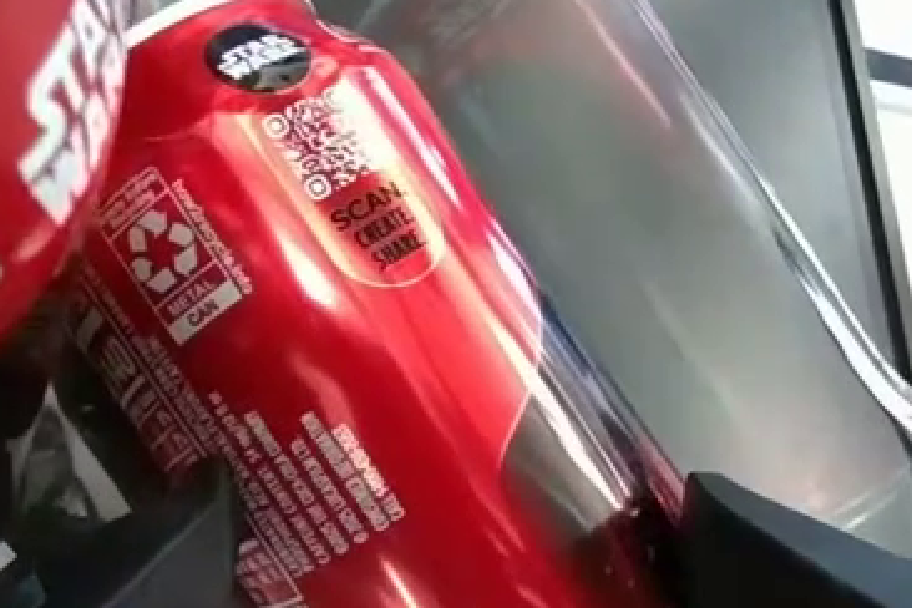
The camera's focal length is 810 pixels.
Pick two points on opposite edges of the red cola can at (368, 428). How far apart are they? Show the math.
Actual size ≈ 4.6 cm
Edge pixels: (250, 507), (546, 310)
Size in the image = √((546 − 250)² + (507 − 310)²) = 356 px
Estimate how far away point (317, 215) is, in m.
0.10
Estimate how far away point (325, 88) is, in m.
0.10
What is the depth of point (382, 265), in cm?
9.8
